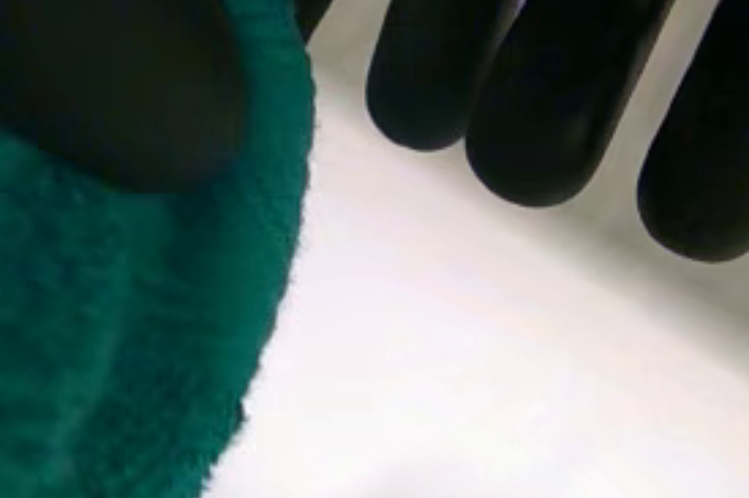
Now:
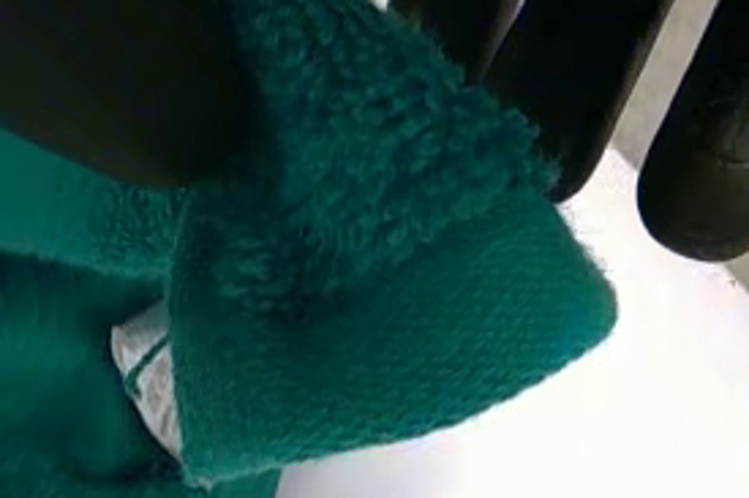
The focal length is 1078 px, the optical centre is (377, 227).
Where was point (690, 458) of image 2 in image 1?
out of view
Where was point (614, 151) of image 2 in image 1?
out of view
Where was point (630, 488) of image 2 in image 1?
out of view
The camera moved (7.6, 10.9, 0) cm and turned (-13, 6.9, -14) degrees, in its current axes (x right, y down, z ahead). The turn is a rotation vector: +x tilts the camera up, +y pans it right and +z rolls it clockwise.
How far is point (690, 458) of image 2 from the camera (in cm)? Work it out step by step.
Same point in image 1: out of view, so can't triangulate
Depth by eye ~ 41.5 cm
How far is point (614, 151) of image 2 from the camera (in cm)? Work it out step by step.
Same point in image 1: out of view, so can't triangulate
Depth by eye ~ 63.1 cm
